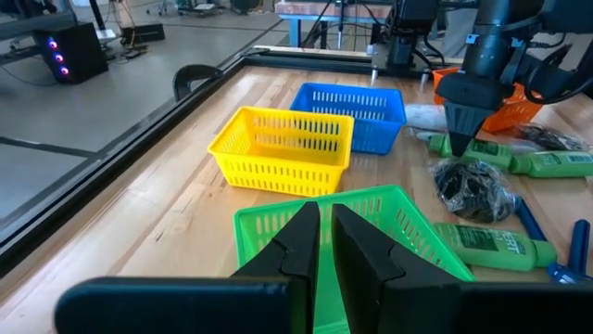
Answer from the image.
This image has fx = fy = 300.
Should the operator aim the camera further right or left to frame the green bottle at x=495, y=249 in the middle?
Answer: right
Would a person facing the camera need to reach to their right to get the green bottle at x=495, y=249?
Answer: no
